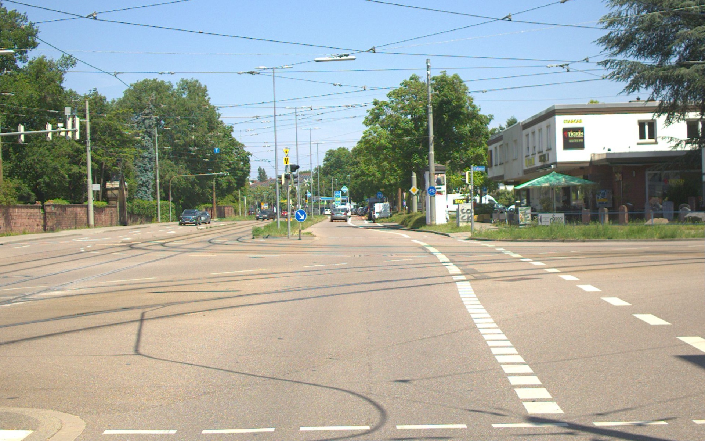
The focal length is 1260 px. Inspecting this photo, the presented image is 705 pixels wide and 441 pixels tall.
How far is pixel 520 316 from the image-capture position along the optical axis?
1668 centimetres

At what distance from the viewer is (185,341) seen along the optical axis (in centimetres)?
1418

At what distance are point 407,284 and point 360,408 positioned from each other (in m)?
13.9

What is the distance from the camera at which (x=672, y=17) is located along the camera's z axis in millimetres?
57901

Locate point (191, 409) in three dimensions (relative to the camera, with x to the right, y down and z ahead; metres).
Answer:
(-1.20, 1.46, 9.52)

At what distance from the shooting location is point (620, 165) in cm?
7278

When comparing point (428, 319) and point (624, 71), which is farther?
point (624, 71)

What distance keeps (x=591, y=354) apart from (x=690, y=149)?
58.0 metres

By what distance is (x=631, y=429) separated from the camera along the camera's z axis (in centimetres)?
846

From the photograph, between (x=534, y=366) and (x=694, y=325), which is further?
(x=694, y=325)

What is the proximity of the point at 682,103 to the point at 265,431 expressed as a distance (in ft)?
178

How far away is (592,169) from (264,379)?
2621 inches

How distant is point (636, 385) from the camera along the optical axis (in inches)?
409

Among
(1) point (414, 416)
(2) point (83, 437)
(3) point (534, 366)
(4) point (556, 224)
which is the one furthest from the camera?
(4) point (556, 224)

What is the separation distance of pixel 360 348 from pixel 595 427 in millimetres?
5015

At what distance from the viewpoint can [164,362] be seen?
12237mm

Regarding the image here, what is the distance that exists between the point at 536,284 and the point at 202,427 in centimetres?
1439

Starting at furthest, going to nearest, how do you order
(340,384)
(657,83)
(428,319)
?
1. (657,83)
2. (428,319)
3. (340,384)

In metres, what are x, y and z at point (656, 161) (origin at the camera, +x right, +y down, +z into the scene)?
(16.73, -2.97, 68.64)

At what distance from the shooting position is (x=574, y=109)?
72803mm

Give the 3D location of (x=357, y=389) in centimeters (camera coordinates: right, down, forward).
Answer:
(6, 143, 1050)

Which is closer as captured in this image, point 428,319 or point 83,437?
point 83,437

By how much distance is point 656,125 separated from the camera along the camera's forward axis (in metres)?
73.0
